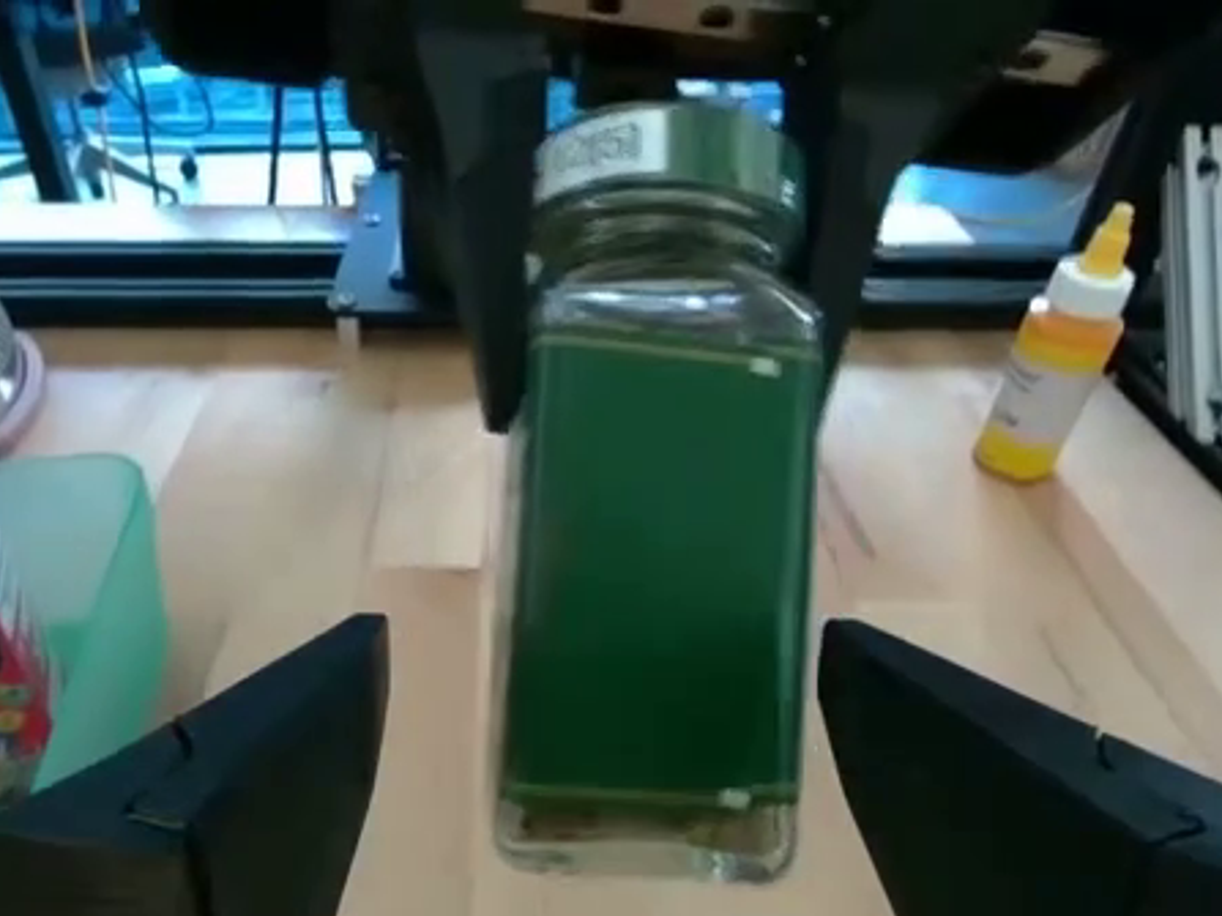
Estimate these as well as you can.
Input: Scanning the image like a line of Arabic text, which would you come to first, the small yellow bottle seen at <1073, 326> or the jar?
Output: The small yellow bottle
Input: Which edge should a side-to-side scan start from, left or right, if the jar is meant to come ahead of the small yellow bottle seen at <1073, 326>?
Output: Left
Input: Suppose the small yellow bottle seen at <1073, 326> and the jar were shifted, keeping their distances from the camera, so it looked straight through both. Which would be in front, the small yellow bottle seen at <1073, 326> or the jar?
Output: The jar
